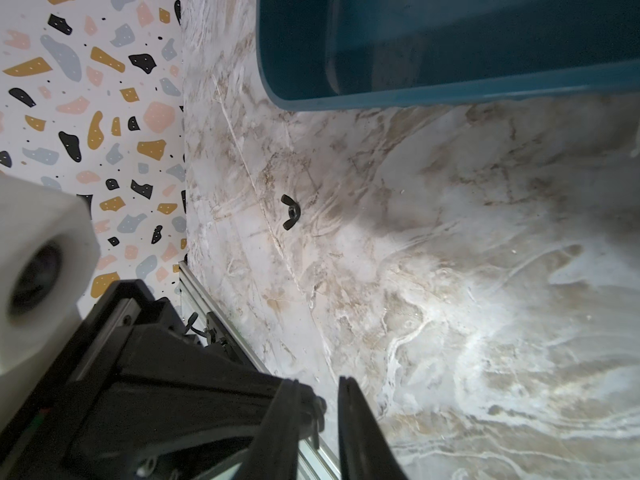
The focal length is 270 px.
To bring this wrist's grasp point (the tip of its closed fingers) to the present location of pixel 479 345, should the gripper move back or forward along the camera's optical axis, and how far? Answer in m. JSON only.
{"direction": "forward", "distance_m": 0.067}

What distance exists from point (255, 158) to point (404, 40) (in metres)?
0.214

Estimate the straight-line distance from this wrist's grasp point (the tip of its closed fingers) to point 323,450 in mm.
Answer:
261

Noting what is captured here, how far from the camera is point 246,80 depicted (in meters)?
0.334

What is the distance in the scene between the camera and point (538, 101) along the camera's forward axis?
0.130m

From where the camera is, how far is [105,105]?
0.501 metres

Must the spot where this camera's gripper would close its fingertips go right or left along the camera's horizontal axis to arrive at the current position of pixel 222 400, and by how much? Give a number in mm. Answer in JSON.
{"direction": "left", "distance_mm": 37}

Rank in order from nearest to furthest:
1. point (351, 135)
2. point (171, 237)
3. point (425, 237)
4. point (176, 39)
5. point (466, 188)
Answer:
point (466, 188)
point (425, 237)
point (351, 135)
point (176, 39)
point (171, 237)

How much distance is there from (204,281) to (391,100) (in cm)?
51.9

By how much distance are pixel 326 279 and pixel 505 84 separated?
200 mm

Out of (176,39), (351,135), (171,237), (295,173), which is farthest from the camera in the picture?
(171,237)

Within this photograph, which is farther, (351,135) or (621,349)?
(351,135)

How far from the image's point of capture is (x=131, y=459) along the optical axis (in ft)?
0.285

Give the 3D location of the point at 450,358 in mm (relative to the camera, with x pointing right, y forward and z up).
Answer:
(86, 178, -72)

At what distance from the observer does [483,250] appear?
15.6 cm

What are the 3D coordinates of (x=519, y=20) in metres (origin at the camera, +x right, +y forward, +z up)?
(0.097, 0.131, 0.100)

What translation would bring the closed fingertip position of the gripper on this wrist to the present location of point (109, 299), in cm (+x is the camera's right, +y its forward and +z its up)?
(-9.9, 3.0, 2.4)

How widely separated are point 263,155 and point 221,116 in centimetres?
13.2

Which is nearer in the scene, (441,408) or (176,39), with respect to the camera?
(441,408)

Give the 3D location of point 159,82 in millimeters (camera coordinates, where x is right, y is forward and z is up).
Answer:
(-325, 542, 297)

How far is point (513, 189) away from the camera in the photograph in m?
0.142

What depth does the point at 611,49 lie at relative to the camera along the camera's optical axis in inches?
4.31

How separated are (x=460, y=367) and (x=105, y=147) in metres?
0.660

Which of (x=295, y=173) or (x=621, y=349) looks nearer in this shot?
(x=621, y=349)

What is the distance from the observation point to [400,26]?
175mm

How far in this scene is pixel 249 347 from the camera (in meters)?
0.415

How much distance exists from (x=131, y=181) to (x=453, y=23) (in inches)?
24.54
